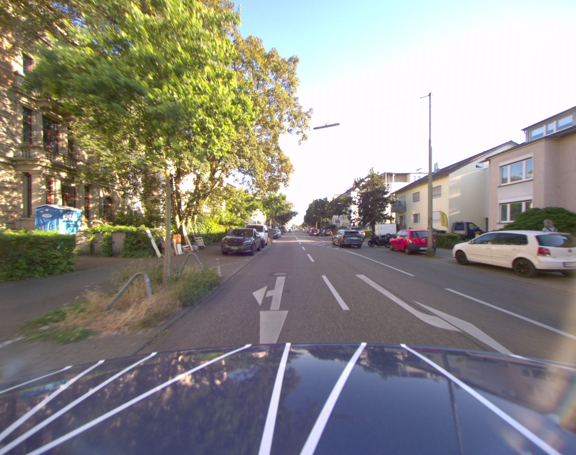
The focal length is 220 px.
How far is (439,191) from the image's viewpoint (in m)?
28.1

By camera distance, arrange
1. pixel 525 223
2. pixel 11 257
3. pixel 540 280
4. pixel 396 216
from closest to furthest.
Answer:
pixel 11 257, pixel 540 280, pixel 525 223, pixel 396 216

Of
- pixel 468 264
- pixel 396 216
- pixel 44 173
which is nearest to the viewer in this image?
pixel 468 264

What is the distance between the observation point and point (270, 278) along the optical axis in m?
7.57

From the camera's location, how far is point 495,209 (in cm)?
1905

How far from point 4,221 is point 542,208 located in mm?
32163

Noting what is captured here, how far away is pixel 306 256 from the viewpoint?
12855 millimetres

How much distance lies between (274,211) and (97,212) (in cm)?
2592

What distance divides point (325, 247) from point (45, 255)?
15.7 meters

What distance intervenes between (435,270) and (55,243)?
1305 centimetres

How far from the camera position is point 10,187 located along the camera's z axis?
1141 cm

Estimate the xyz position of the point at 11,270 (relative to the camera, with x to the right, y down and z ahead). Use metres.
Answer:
(-7.14, 1.11, 5.74)

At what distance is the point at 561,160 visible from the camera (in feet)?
50.2

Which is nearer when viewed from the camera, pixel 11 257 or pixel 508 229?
pixel 11 257

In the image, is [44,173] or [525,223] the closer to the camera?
[44,173]

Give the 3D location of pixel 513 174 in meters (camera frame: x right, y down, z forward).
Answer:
(19.38, -4.49, 19.24)

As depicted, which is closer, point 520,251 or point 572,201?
point 520,251

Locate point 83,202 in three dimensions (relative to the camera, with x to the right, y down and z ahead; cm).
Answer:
(-1307, -160, 1434)

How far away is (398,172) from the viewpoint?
43500 millimetres

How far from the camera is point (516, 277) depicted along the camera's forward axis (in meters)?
7.38

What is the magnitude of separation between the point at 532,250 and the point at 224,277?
9760 millimetres

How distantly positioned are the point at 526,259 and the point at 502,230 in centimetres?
1205

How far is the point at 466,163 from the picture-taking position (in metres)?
26.0
